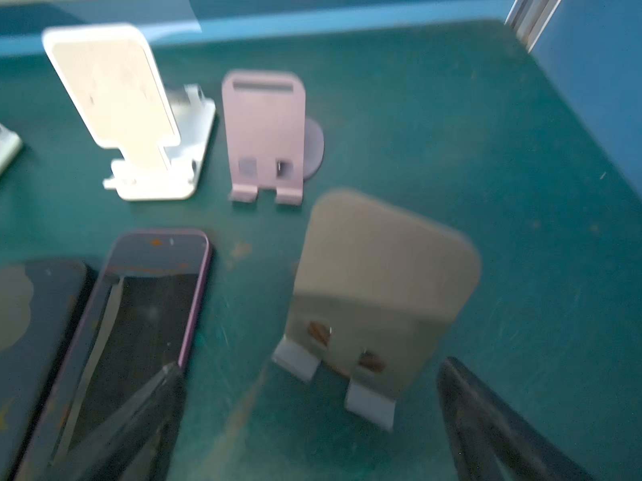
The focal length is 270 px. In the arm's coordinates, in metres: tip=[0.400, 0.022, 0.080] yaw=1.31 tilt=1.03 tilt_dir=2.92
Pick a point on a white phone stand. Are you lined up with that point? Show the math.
White phone stand: pixel (157, 126)
Where the gripper would land if it went straight down: (308, 387)
Error right in the image ≈ -0.103 m
Error up in the image ≈ 0.149 m
Image right, in the arm's axes = (cos(yaw), sin(yaw)) = (cos(1.31), sin(1.31)) = (0.258, 0.966)
Image up, in the arm's axes = (-sin(yaw), cos(yaw)) = (-0.966, 0.258)
Move = error right × image right + error up × image up = -0.103 × (0.258, 0.966) + 0.149 × (-0.966, 0.258) = (-0.171, -0.061) m
New position = tip + move = (0.400, 0.022) + (-0.171, -0.061) = (0.229, -0.039) m
Distance to move = √((-0.171)² + (-0.061)²) = 0.182 m
Lined up (within 0.02 m)? 0.182 ≥ 0.02, so no
